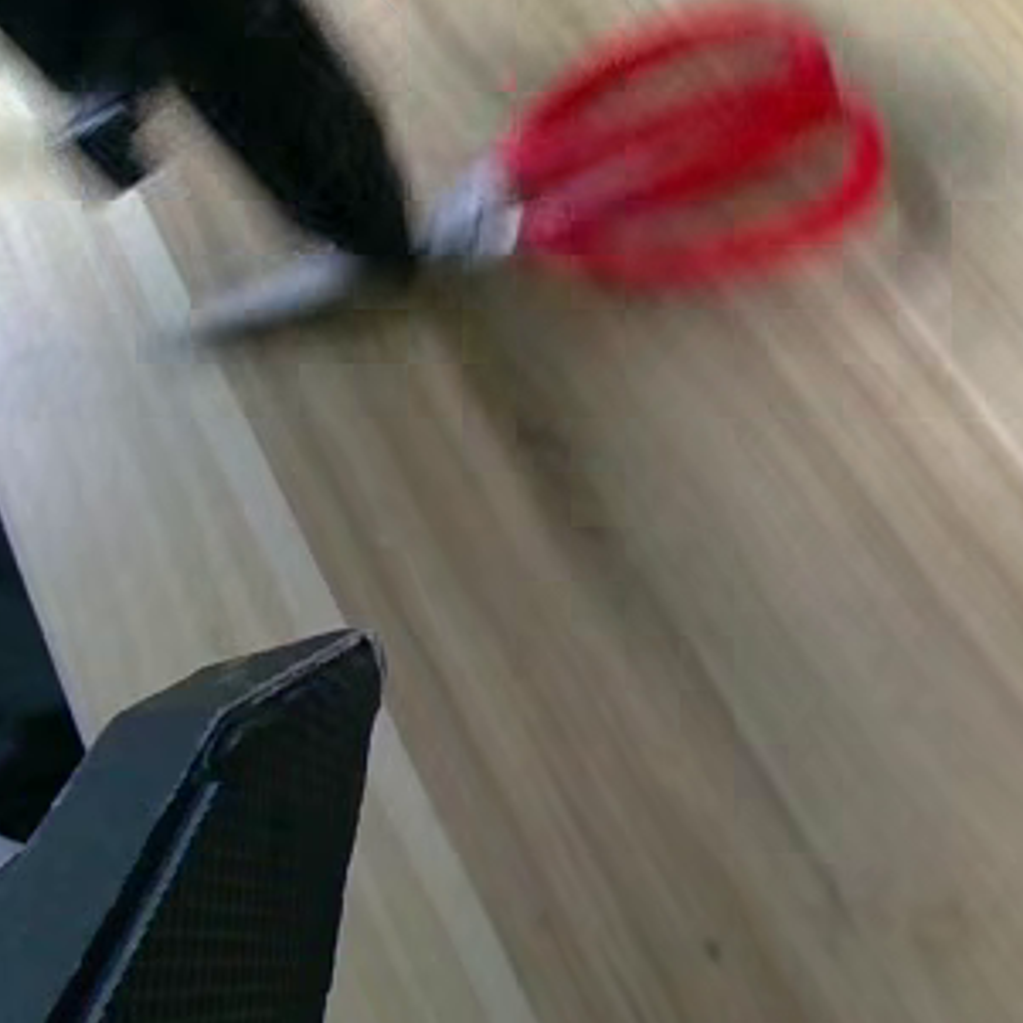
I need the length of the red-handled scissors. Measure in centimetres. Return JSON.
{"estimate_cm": 10.8}
